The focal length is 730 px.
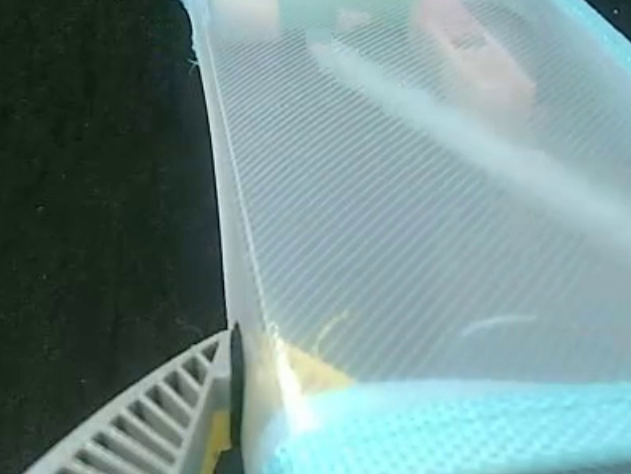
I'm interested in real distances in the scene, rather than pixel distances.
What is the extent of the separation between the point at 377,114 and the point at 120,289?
0.103 m

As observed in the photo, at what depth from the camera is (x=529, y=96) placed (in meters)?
0.228

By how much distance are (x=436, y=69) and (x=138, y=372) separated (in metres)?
0.137

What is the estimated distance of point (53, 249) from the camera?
24.7cm

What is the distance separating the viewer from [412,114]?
219mm

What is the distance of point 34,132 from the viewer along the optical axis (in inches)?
10.16

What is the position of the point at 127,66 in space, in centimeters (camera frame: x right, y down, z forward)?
(-6.8, -6.2, 26.6)

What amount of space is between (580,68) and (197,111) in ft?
0.426

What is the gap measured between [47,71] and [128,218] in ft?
0.211

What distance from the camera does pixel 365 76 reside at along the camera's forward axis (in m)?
0.231

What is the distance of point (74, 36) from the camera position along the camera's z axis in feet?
0.882

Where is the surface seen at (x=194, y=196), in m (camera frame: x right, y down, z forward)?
(-0.042, -0.014, 0.253)

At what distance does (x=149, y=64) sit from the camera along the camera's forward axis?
0.266 meters

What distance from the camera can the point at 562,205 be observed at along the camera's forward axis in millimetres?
198

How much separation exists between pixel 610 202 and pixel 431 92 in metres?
0.064

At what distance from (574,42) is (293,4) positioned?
0.306ft

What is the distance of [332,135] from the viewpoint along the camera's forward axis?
20.9 cm

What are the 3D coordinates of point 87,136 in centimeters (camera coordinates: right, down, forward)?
(-8.1, -3.5, 25.8)
